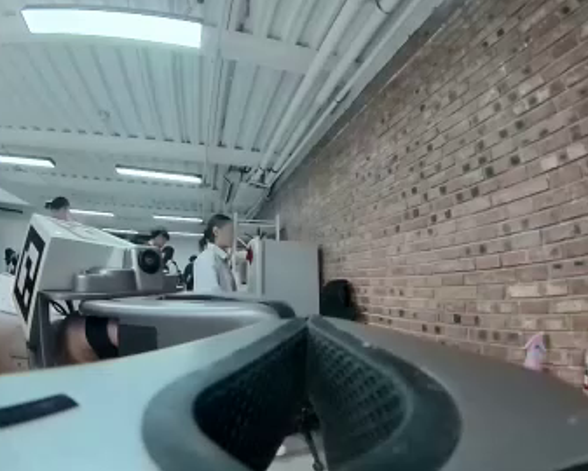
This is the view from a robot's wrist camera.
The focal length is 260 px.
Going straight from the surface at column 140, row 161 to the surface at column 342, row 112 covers 2.90 m.
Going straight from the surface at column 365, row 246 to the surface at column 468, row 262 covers 0.81 m.
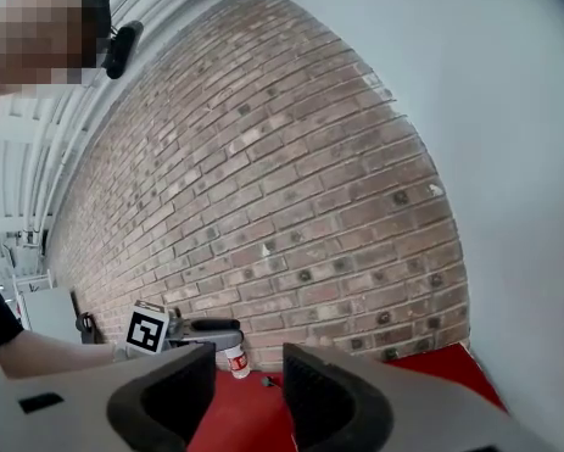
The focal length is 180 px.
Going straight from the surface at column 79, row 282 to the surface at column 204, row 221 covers 1.70 m.
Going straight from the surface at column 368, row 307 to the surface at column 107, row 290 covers 1.46 m.
